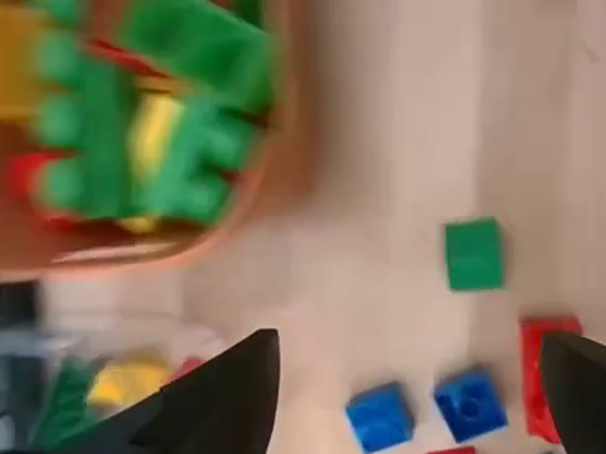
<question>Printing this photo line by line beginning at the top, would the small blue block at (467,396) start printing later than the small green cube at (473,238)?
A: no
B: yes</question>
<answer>B</answer>
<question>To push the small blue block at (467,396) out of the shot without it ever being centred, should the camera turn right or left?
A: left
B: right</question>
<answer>A</answer>
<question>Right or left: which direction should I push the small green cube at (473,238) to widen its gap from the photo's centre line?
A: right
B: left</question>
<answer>A</answer>
